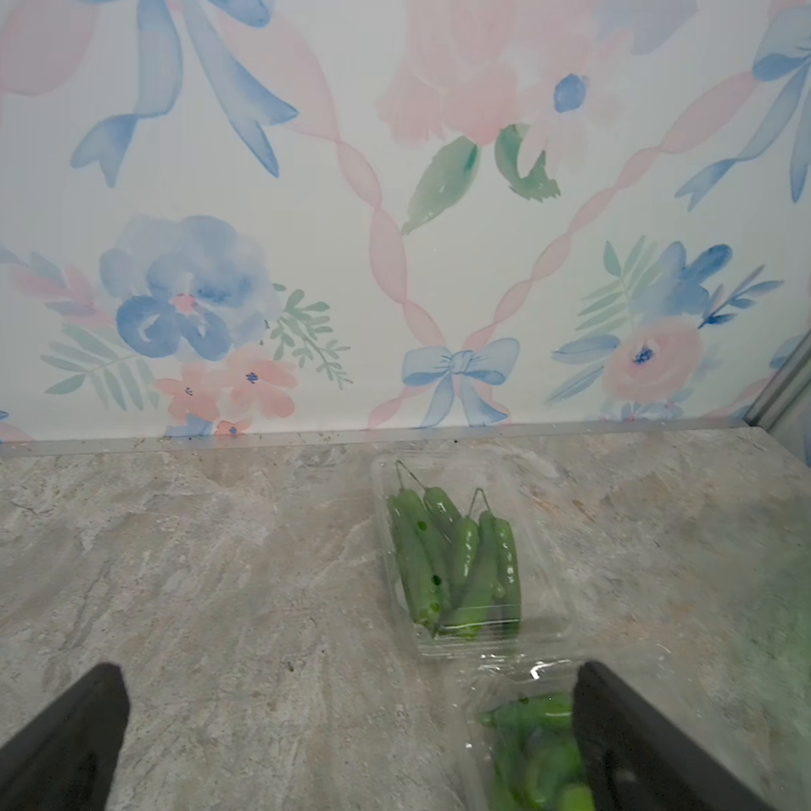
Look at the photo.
<question>With respect to the gripper, is the container seen at (466, 471) located on the left or on the right?</question>
<answer>right</answer>
<question>Forward gap along the gripper's axis between gripper tips and the container seen at (466, 471)?</question>
<answer>14.4 inches</answer>
